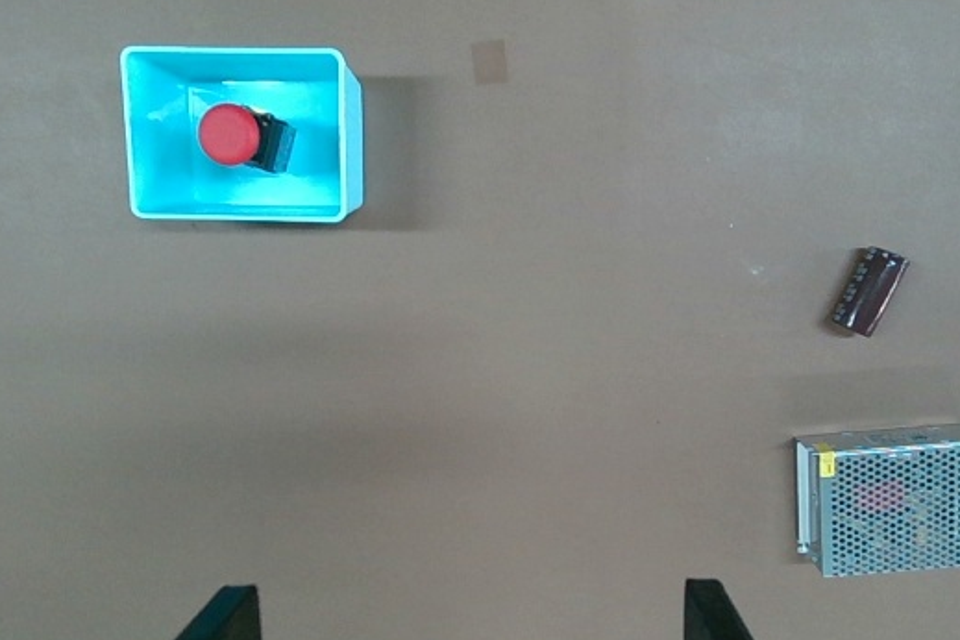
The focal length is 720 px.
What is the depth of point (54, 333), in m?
0.556
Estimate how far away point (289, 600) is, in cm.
58.8
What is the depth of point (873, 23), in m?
0.497
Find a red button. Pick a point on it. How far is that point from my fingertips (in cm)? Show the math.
Where the fingertips would meet: at (476, 599), depth ≈ 16.4 cm
Red button: at (230, 134), depth ≈ 45.0 cm
Forward = object depth − fingertip depth = 45.0 − 16.4 = 28.6 cm
Right of the fingertips ≈ -17.3 cm
Down from the fingertips ≈ -18.4 cm
Total distance = √(forward² + right² + down²) = √(28.6² + (-17.3)² + (-18.4)²) = 38.2 cm
